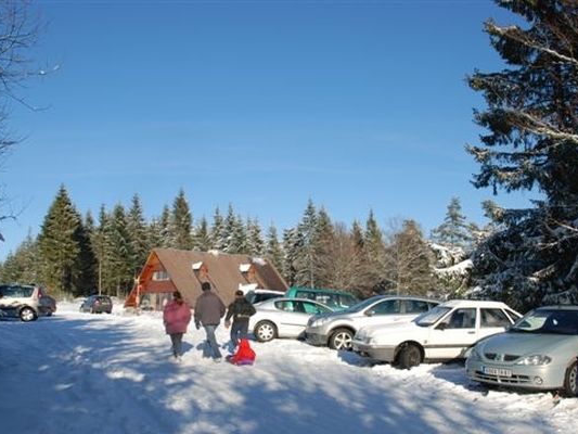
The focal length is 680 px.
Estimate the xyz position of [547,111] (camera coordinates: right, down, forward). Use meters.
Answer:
(8.56, -3.51, 22.82)

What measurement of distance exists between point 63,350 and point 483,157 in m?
15.2

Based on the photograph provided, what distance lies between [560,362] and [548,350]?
0.88ft

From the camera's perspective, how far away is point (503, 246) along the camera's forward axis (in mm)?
24991

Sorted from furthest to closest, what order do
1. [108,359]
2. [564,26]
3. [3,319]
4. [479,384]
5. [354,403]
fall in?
1. [3,319]
2. [564,26]
3. [108,359]
4. [479,384]
5. [354,403]

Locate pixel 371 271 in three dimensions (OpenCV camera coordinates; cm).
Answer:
(931, 619, 7737)

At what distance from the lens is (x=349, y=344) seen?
65.6 ft

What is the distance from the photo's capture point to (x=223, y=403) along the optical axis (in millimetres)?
11061

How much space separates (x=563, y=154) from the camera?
72.2ft

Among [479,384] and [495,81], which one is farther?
[495,81]

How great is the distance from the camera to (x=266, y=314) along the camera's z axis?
2293 cm

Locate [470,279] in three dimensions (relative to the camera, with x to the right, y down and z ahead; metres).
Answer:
(6.94, 2.39, 26.29)

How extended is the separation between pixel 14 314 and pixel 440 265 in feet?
64.1

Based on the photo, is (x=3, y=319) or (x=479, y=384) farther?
(x=3, y=319)

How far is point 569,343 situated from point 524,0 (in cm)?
1536

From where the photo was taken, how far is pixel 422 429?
31.2 feet

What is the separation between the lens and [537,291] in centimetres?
2316

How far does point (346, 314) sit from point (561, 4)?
12.7 m

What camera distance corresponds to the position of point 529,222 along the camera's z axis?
80.0 ft

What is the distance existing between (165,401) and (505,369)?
595cm

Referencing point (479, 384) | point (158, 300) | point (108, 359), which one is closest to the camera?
point (479, 384)

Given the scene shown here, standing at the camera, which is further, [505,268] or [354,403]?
[505,268]

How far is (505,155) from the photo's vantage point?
24.2 m
